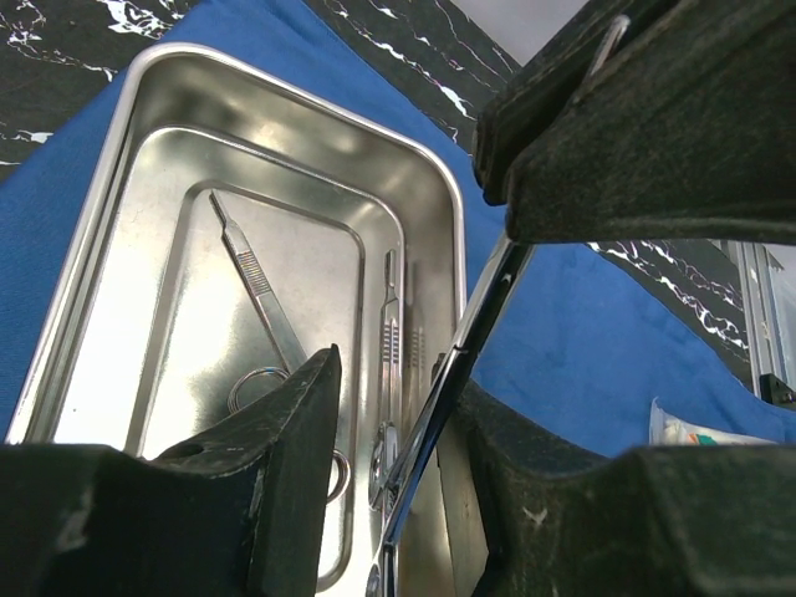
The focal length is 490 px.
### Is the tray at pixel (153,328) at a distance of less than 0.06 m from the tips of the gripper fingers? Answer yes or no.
No.

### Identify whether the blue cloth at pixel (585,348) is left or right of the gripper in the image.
right

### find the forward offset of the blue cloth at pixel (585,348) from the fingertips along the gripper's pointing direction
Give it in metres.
Close to 0.109 m.

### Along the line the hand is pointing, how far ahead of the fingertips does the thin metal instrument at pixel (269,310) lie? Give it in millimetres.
Still 58 mm.

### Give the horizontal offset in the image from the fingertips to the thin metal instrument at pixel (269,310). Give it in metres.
Looks like 0.053 m left.

